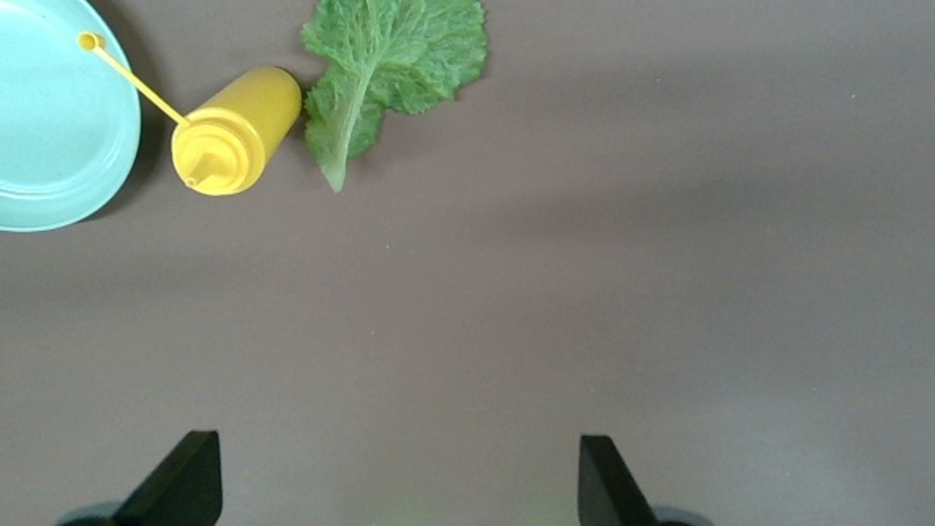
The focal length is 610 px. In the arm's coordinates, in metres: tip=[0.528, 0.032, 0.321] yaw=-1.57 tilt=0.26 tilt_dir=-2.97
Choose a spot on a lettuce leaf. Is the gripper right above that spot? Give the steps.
Lettuce leaf: at (398, 22)
Going straight down, the gripper lands at: (407, 150)
Offset right in the image ≈ -0.002 m
Offset up in the image ≈ 0.094 m
Image right, in the arm's axes = (cos(yaw), sin(yaw)) = (cos(-1.57), sin(-1.57)) = (0.001, -1.000)
Image up, in the arm's axes = (-sin(yaw), cos(yaw)) = (1.000, 0.001)
Move = offset right × image right + offset up × image up = -0.002 × (0.001, -1.000) + 0.094 × (1.000, 0.001) = (0.094, 0.002) m
New position = tip + move = (0.528, 0.032) + (0.094, 0.002) = (0.622, 0.034) m
Distance to move = √(0.094² + 0.002²) = 0.094 m
Lined up (within 0.02 m)? 0.094 ≥ 0.02, so no
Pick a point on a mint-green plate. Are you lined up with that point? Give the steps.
Mint-green plate: at (37, 120)
Going straight down, the gripper lands at: (407, 150)
Offset right in the image ≈ -0.265 m
Offset up in the image ≈ 0.032 m
Image right, in the arm's axes = (cos(yaw), sin(yaw)) = (cos(-1.57), sin(-1.57)) = (0.001, -1.000)
Image up, in the arm's axes = (-sin(yaw), cos(yaw)) = (1.000, 0.001)
Move = offset right × image right + offset up × image up = -0.265 × (0.001, -1.000) + 0.032 × (1.000, 0.001) = (0.032, 0.265) m
New position = tip + move = (0.528, 0.032) + (0.032, 0.265) = (0.560, 0.297) m
Distance to move = √(0.032² + 0.265²) = 0.267 m
Lined up (within 0.02 m)? 0.267 ≥ 0.02, so no
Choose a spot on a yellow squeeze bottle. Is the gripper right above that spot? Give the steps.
Yellow squeeze bottle: at (226, 141)
Going straight down, the gripper lands at: (407, 150)
Offset right in the image ≈ -0.088 m
Offset up in the image ≈ 0.046 m
Image right, in the arm's axes = (cos(yaw), sin(yaw)) = (cos(-1.57), sin(-1.57)) = (0.001, -1.000)
Image up, in the arm's axes = (-sin(yaw), cos(yaw)) = (1.000, 0.001)
Move = offset right × image right + offset up × image up = -0.088 × (0.001, -1.000) + 0.046 × (1.000, 0.001) = (0.046, 0.088) m
New position = tip + move = (0.528, 0.032) + (0.046, 0.088) = (0.574, 0.120) m
Distance to move = √(0.046² + 0.088²) = 0.099 m
Lined up (within 0.02 m)? 0.099 ≥ 0.02, so no
